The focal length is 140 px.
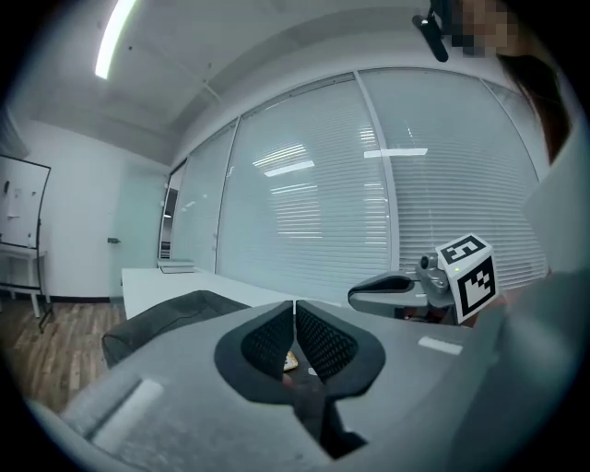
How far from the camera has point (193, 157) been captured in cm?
151.0

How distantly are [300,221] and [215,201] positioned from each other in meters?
0.809

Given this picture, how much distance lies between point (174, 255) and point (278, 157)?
5.466 feet

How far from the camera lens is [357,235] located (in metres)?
0.583

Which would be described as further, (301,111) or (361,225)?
(301,111)

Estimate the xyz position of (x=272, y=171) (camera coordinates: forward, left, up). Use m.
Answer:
(0.829, 0.146, 0.398)

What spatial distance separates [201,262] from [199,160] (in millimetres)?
1227

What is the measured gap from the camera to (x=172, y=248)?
4.669ft

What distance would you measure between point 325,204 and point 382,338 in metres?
0.649

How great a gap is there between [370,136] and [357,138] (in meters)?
0.069

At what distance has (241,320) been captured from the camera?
74 mm

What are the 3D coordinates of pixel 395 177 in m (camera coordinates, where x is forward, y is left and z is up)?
(0.524, -0.449, 0.255)

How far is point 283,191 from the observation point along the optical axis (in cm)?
77.3

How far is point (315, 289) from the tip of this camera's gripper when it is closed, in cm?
57.2

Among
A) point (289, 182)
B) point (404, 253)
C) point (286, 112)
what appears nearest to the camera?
point (404, 253)

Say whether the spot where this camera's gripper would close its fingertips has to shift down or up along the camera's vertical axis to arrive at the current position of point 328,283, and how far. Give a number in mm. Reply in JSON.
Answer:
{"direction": "down", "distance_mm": 177}

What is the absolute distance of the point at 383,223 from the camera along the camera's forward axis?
0.539m

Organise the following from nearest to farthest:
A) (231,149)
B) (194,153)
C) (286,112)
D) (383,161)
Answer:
1. (383,161)
2. (286,112)
3. (231,149)
4. (194,153)

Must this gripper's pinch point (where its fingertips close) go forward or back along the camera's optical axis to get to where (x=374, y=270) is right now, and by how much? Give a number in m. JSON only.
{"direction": "forward", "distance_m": 0.423}

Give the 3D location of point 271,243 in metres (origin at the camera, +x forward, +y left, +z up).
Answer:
(0.769, 0.135, -0.057)

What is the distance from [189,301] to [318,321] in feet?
1.176

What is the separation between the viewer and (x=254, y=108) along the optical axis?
1.029m

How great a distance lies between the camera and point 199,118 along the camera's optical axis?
1.745 m

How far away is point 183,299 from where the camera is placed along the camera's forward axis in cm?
27.1

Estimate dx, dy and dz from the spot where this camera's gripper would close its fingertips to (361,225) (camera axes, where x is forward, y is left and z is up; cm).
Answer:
(46.9, -28.5, 9.0)

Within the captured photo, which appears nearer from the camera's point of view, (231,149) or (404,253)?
(404,253)
